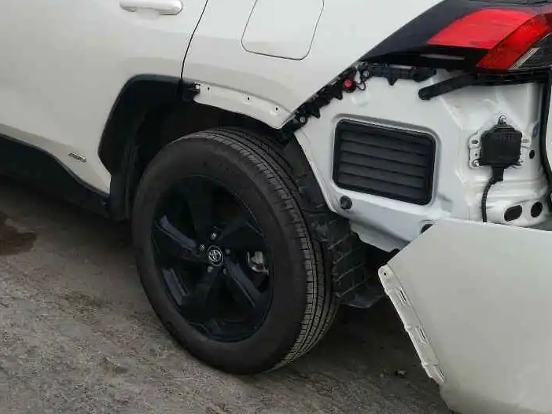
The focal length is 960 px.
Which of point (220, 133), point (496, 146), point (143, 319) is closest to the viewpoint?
point (496, 146)

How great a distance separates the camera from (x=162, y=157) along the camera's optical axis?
10.2 feet

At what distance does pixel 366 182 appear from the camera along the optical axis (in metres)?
2.65

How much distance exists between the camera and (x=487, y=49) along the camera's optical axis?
2.33 metres

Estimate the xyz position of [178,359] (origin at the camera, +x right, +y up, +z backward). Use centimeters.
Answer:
(-34, -52, -335)

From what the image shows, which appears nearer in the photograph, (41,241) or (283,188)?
(283,188)

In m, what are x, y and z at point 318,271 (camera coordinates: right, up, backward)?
(0.12, -0.19, -2.87)

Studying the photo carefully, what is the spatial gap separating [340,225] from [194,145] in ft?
1.75

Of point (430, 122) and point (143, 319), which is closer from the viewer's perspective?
point (430, 122)

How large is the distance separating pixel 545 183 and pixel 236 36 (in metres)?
0.97

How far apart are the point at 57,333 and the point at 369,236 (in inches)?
51.9

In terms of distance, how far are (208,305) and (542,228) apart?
1159 millimetres

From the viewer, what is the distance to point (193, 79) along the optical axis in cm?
293

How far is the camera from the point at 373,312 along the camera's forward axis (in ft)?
12.2

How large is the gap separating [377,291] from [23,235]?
1907 millimetres

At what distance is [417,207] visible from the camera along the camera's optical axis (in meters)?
2.57

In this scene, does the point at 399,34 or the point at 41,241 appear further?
the point at 41,241

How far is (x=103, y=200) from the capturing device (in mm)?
3486

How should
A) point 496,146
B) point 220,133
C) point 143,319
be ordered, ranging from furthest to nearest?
1. point 143,319
2. point 220,133
3. point 496,146

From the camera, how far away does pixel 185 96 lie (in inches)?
118

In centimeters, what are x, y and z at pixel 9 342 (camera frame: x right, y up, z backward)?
(-94, -47, -342)

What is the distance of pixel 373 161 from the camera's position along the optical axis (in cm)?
262

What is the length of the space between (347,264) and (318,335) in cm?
29
